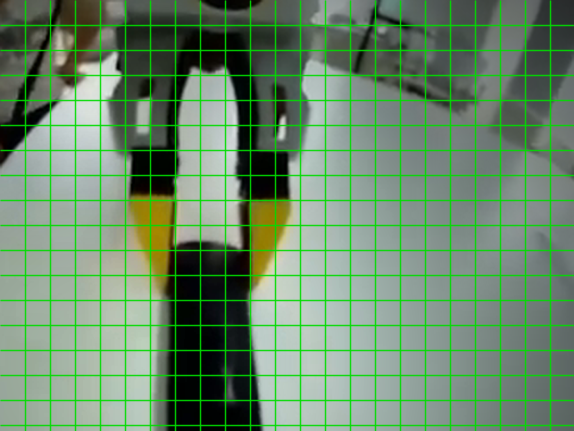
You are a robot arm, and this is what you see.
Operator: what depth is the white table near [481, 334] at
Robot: 0.227 meters
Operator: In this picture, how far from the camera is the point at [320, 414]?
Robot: 0.151 meters
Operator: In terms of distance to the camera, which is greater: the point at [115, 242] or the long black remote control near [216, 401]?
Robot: the point at [115, 242]
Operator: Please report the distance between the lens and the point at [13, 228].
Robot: 0.192 meters
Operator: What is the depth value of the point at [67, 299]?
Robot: 0.162 meters
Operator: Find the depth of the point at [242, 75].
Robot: 0.171 meters
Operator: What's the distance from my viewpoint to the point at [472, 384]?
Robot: 0.190 meters
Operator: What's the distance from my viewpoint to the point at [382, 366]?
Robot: 0.182 meters
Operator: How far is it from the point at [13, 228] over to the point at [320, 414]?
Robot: 0.211 meters
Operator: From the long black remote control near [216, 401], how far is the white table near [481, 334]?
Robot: 0.192 meters
